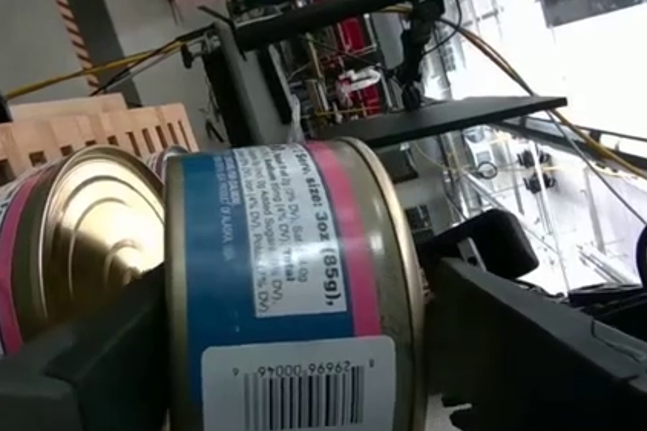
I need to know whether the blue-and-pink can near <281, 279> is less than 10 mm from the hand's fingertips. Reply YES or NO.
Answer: NO
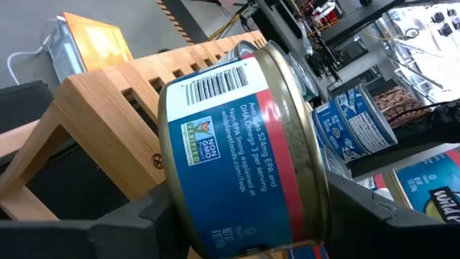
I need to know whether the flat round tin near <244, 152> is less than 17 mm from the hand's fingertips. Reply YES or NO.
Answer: NO
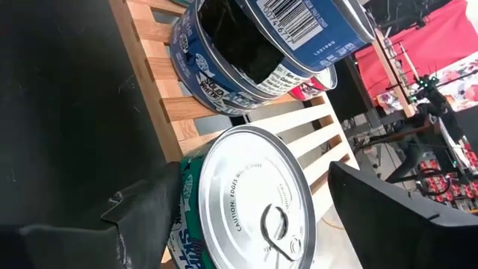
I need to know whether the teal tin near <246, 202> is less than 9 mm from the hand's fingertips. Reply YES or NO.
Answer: NO
